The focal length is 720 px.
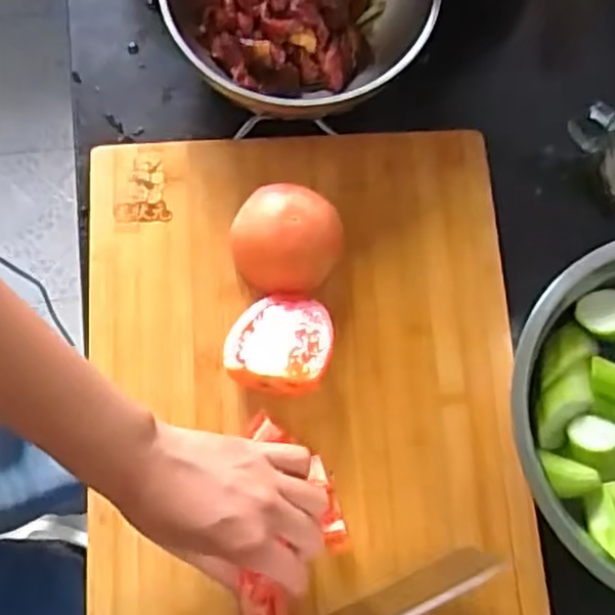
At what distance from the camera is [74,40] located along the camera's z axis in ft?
1.860

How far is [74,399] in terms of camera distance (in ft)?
1.115

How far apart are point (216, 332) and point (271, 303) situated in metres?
0.047

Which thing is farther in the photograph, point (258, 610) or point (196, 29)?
point (196, 29)

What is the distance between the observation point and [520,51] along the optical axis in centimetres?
79.6

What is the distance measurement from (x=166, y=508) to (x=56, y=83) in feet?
3.999

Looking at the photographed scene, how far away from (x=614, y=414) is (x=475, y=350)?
94mm

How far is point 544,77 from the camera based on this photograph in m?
0.798

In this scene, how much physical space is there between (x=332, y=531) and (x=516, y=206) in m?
0.389

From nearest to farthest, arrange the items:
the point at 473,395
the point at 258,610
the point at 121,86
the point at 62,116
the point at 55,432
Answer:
the point at 55,432
the point at 258,610
the point at 473,395
the point at 121,86
the point at 62,116

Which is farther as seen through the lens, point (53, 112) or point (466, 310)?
point (53, 112)

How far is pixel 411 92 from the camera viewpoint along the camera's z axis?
2.753 ft

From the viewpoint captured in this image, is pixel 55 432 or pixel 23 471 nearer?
pixel 55 432

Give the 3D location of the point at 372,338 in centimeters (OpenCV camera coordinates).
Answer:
(4.5, 2.1, 51.2)

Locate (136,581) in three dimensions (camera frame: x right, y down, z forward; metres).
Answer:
(-0.113, 0.180, 0.469)

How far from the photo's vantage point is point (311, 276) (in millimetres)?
485

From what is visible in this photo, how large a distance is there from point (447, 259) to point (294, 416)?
156 mm

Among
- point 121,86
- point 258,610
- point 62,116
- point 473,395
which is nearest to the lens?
point 258,610

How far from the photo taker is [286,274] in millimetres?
480

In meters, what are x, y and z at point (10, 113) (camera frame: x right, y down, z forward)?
(-0.602, -0.395, 1.401)

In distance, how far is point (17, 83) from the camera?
1396 mm

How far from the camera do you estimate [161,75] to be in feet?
1.841

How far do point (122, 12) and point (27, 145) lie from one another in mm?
928
